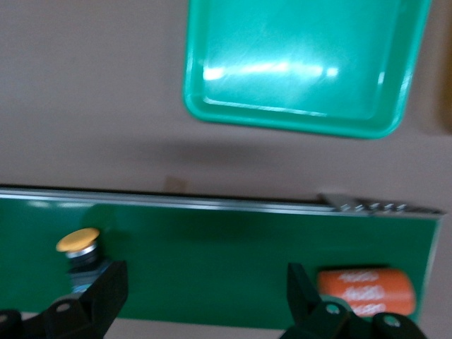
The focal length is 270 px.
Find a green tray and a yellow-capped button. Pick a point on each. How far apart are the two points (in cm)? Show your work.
Green tray: pixel (319, 66), depth ~ 32.3 cm
Yellow-capped button: pixel (80, 239), depth ~ 28.9 cm
Gap in the image plane ~ 33.1 cm
Depth gap = 32.3 - 28.9 = 3.4 cm
Straight-line distance = sqrt(gap in the image plane**2 + depth gap**2) = sqrt(33.1**2 + 3.4**2) = 33.3 cm
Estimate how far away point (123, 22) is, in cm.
32.2
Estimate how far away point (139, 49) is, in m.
0.328
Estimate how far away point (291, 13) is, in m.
0.312
